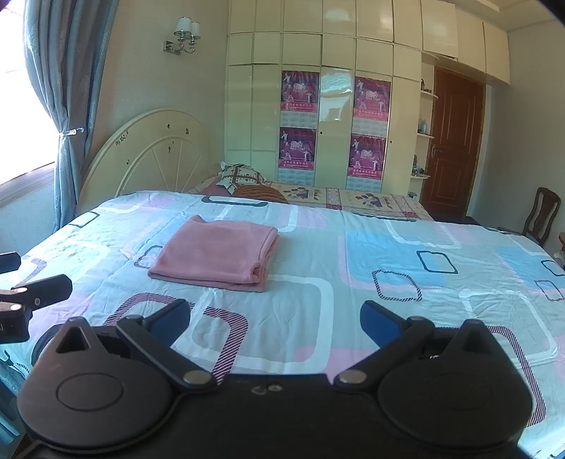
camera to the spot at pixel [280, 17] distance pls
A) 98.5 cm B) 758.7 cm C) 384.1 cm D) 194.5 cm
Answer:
D) 194.5 cm
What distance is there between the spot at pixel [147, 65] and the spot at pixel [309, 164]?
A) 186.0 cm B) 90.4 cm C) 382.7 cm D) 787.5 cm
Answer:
A) 186.0 cm
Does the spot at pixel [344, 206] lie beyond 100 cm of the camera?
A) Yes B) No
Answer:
A) Yes
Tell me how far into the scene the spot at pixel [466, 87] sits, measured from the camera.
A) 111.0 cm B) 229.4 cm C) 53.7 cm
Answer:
B) 229.4 cm
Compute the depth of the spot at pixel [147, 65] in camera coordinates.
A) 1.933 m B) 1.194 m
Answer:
B) 1.194 m
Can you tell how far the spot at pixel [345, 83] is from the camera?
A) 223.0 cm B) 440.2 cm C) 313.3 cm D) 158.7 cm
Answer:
A) 223.0 cm
